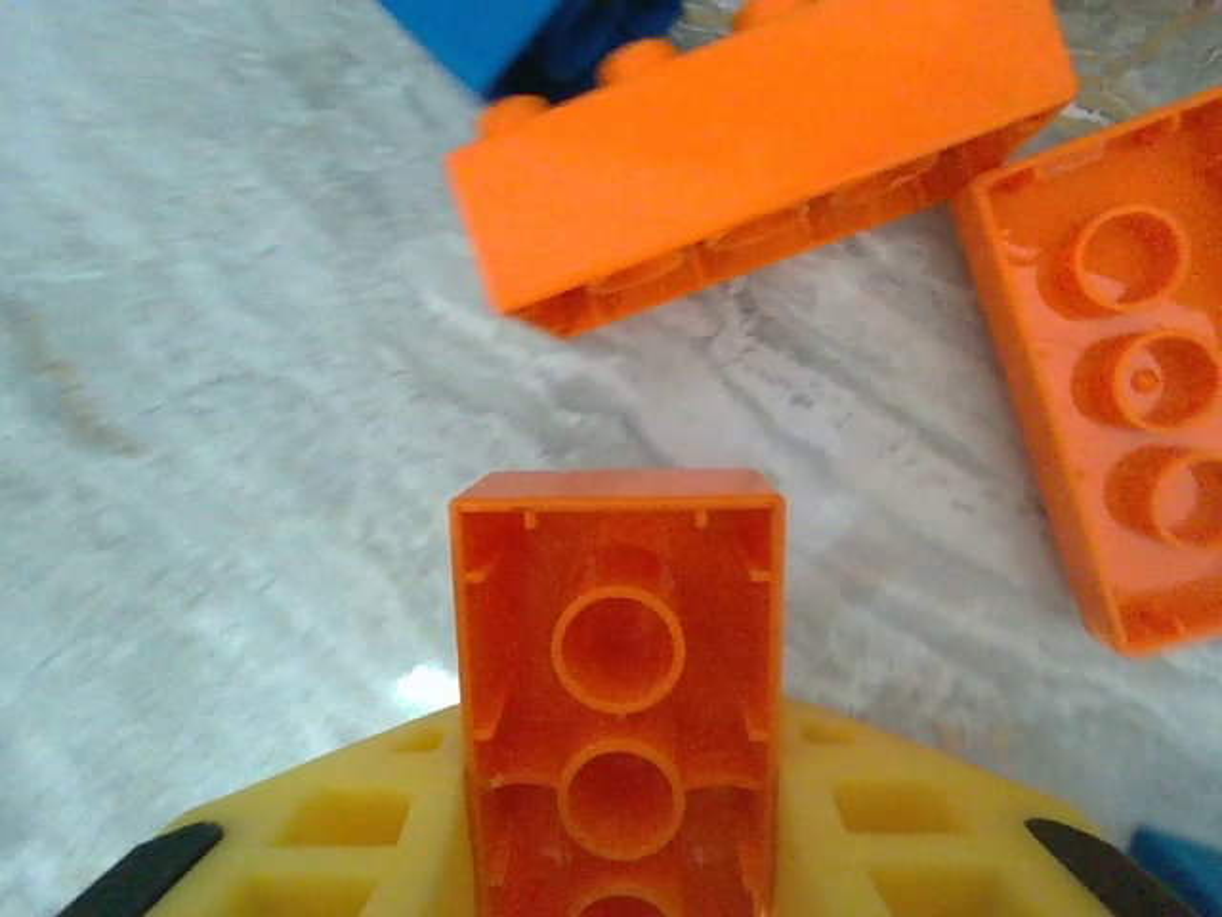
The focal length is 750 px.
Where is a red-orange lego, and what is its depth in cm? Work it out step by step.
Position in the image: (617, 593)
Edges: (463, 693), (778, 693)
Size in the image = 778 - 463 = 315 px
Physical size ≈ 3.0 cm
Distance = focal length * physical size / size in the image = 750 * 3.0 / 315 = 7.1 cm
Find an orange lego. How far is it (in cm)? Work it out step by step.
Position in the image: (1093, 239)
Edges: (1089, 138), (1089, 629)
Size in the image = 629 - 138 = 491 px
Physical size ≈ 6.3 cm
Distance = focal length * physical size / size in the image = 750 * 6.3 / 491 = 9.6 cm
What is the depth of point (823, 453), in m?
0.110
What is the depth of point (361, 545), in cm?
12.2
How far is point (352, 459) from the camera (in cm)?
12.1
